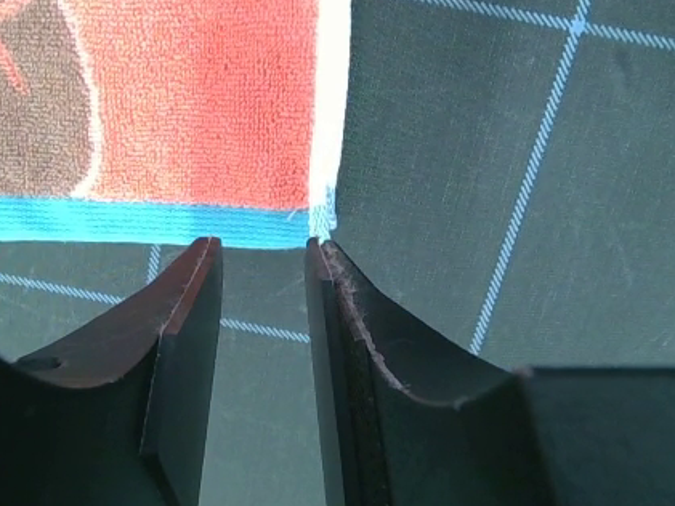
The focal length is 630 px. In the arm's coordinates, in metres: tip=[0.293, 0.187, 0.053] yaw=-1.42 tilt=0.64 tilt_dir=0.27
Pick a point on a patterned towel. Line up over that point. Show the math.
Patterned towel: pixel (55, 18)
Where the gripper would land: (275, 212)
Offset right in the picture ≈ -0.059 m
Offset up in the picture ≈ 0.056 m
Picture right, in the arm's axes = (cos(yaw), sin(yaw)) = (cos(-1.42), sin(-1.42)) = (0.150, -0.989)
Picture up, in the arm's axes = (-sin(yaw), cos(yaw)) = (0.989, 0.150)
Move = offset right × picture right + offset up × picture up = -0.059 × (0.150, -0.989) + 0.056 × (0.989, 0.150) = (0.047, 0.067) m
Target = tip + move = (0.293, 0.187) + (0.047, 0.067) = (0.340, 0.254) m
Distance to move = √(0.047² + 0.067²) = 0.082 m
Lined up before the move (within 0.02 m)? 0.082 ≥ 0.02, so no
